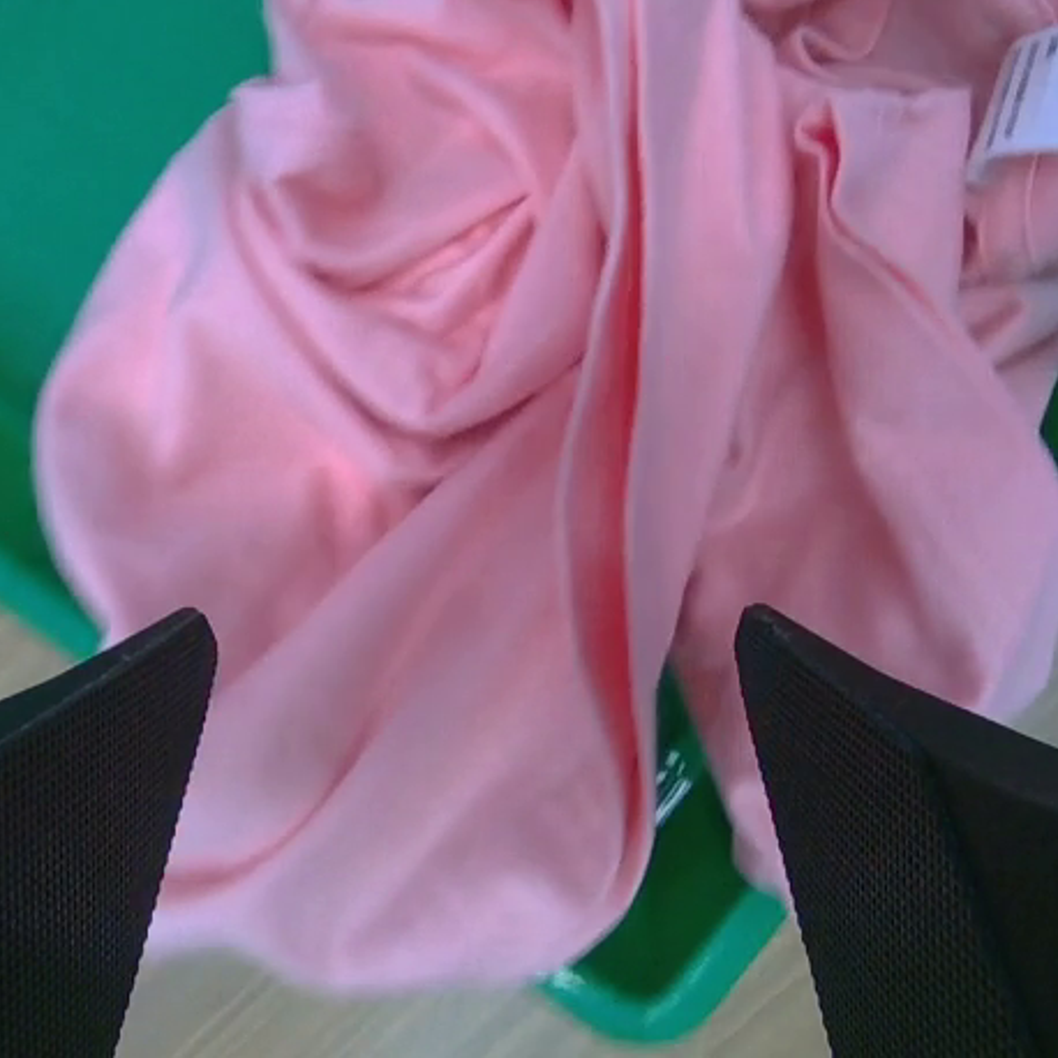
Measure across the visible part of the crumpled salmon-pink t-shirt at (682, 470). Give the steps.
Actual size ≈ 21.4 cm
Endpoints: (35, 470), (1056, 470)
Size in the image = 1056 − 35 = 1021 px
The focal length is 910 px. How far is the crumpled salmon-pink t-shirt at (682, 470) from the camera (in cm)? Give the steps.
Depth = focal length × actual size / size in the image = 910 × 21.4 / 1021 = 19.1 cm
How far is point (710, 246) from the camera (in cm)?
17.5
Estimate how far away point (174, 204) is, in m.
0.205
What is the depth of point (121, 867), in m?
0.114
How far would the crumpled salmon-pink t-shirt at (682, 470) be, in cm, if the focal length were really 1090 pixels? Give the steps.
Depth = focal length × actual size / size in the image = 1090 × 21.4 / 1021 = 22.8 cm
